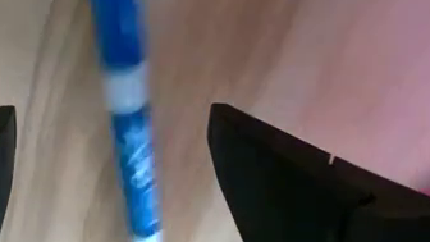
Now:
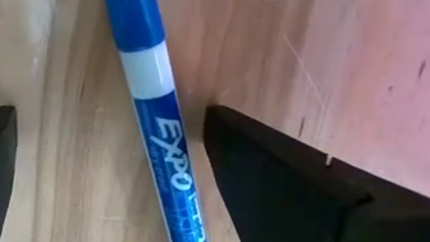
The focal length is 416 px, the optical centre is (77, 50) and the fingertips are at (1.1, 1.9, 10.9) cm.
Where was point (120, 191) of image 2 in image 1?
[91, 172]
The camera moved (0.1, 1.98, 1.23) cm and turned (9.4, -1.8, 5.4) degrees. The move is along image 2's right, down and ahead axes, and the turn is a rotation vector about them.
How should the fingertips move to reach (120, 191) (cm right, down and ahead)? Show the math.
In image 1: (91, 172)
Lens distortion: small
Without the rotation = (91, 172) rotated by (-9.4, 1.8, -5.4) degrees = (121, 248)
Parallax in y = 248 − 191 = 57 px
Pixels from centre = 248 − 50 = 198 px
Depth = (focal length × move down − pixels from centre × move ahead) / parallax = (416 × 1.98 − 198 × 1.23) / 57 = (823.68 − 243.54) / 57 = 580.14 / 57 = 10.2 cm
Right of the camera = (x − centre x) × depth / focal length = (120 − 77) × 10.2 / 416 = 1.1 cm
Down from the camera = (y − centre y) × depth / focal length = (191 − 50) × 10.2 / 416 = 3.5 cm
Offset = (right, down, depth) − fingertips = (1.1, 3.5, 10.2) − (1.1, 1.9, 10.9) = (0.0, 1.6, -0.7) cm
Between the fingers? maybe
